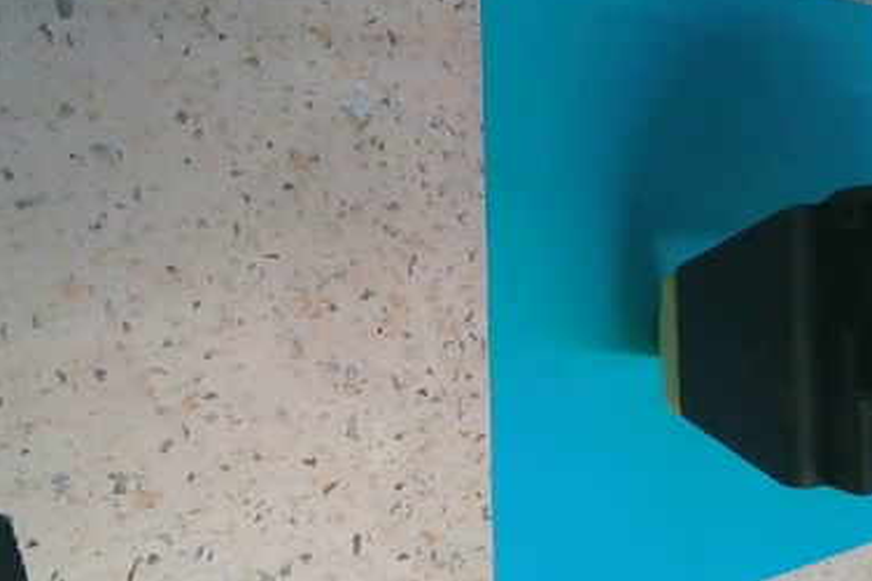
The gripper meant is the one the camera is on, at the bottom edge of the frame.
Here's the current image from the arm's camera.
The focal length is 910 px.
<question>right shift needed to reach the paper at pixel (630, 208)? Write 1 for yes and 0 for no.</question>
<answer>1</answer>
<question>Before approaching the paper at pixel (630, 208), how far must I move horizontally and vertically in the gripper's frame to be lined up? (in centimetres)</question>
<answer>It's 4.8 cm to the right and 3.6 cm down in the gripper's frame.</answer>
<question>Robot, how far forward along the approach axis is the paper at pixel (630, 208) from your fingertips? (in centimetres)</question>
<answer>That'd be 15.9 cm.</answer>
